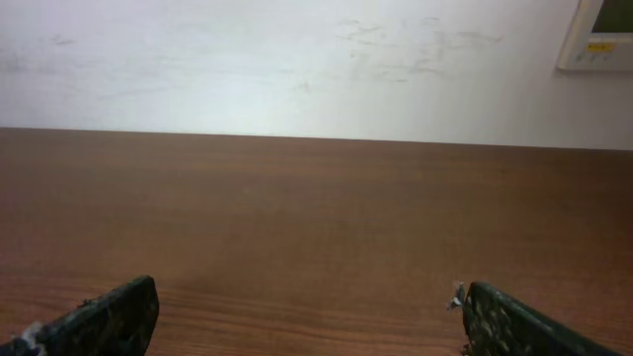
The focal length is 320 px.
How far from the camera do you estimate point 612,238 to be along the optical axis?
0.369 meters

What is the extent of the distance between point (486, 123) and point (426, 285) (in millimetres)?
388

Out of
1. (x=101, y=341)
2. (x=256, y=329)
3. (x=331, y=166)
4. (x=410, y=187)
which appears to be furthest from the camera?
(x=331, y=166)

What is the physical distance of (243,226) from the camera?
1.288 ft

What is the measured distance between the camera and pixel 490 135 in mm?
587

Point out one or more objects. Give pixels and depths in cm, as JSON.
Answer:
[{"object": "white wall panel", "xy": [598, 36], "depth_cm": 48.4}]

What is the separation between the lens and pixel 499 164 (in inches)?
20.84

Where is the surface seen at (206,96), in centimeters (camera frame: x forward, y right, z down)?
(61.0, -20.5, -15.3)

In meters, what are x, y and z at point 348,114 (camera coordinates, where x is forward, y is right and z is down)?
(0.596, 0.065, -0.116)

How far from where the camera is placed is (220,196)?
0.453 m

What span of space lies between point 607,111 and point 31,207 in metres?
0.906

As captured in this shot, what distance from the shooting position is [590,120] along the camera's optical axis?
0.553 m

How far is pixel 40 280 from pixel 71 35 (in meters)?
0.477

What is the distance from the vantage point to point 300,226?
15.43 inches

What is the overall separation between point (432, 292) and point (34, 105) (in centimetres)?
82.0

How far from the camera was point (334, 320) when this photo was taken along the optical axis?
279mm

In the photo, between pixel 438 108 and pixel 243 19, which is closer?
pixel 243 19
